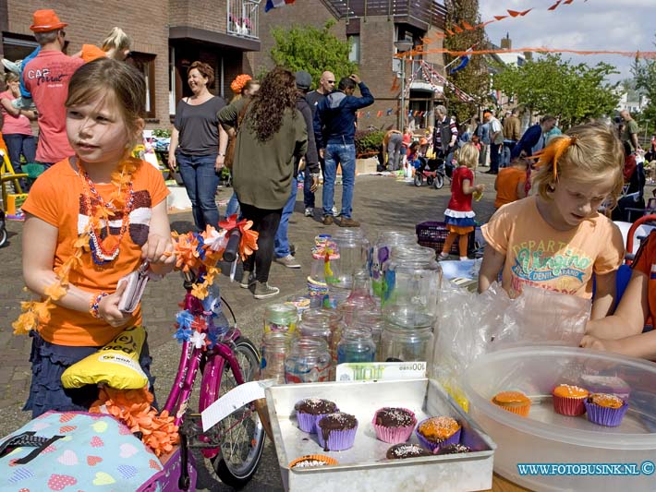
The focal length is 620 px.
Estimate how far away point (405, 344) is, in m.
1.943
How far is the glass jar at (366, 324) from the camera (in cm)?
207.6
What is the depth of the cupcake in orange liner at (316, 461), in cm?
138.8
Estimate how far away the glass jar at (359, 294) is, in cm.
233.2
